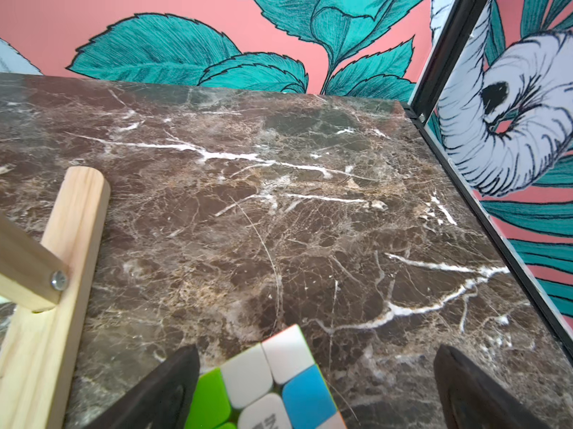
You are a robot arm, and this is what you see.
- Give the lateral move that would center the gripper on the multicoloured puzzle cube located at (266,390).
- left: 2.0 centimetres
